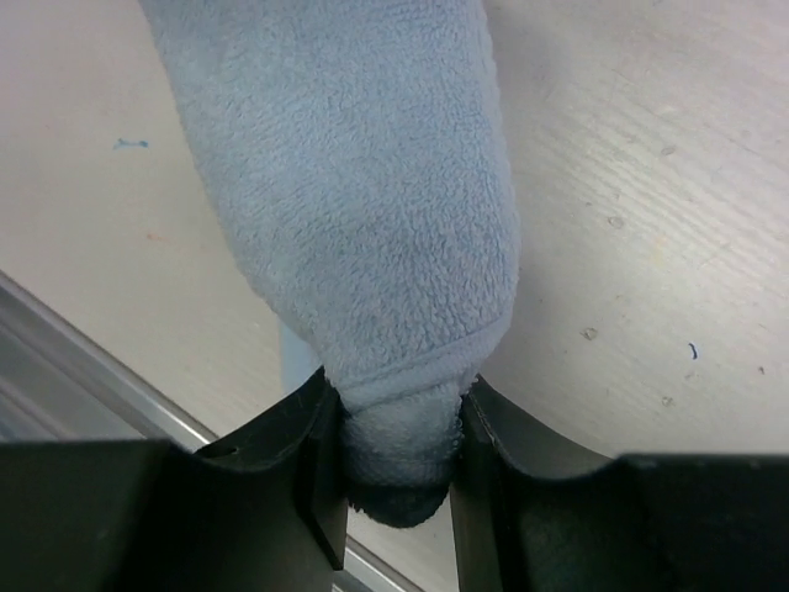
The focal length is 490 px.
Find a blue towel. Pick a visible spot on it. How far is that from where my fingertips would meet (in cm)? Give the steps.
Where the fingertips would meet: pixel (399, 362), depth ≈ 14.9 cm
Blue towel: pixel (340, 120), depth ≈ 9.9 cm
Forward = object depth - fingertip depth = 9.9 - 14.9 = -5.0 cm
Right of the fingertips ≈ -1.2 cm
Down from the fingertips ≈ -5.5 cm
Distance = sqrt(forward^2 + right^2 + down^2) = sqrt((-5.0)^2 + (-1.2)^2 + (-5.5)^2) = 7.5 cm
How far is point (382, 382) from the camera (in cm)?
9.6
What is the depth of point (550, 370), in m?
0.16
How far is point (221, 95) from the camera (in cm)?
10.5
